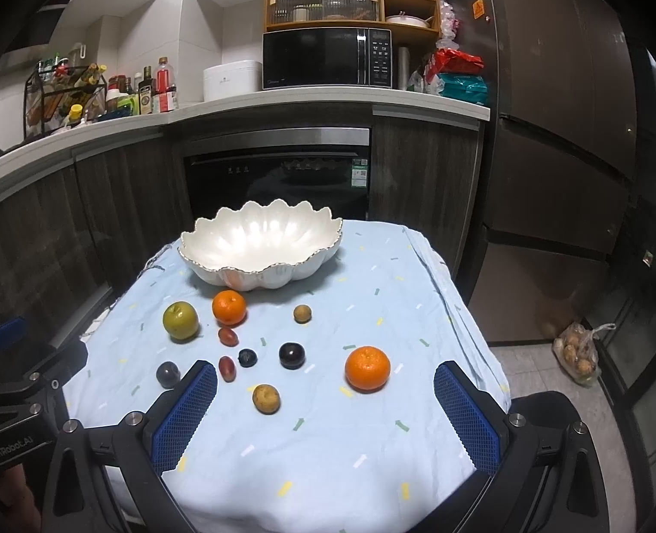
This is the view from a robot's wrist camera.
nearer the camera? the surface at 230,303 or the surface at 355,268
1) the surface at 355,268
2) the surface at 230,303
2
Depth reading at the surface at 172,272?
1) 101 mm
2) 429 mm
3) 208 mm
2
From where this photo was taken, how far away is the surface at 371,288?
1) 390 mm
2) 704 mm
1
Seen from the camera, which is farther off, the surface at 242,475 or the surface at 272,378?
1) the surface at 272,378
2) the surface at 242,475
1
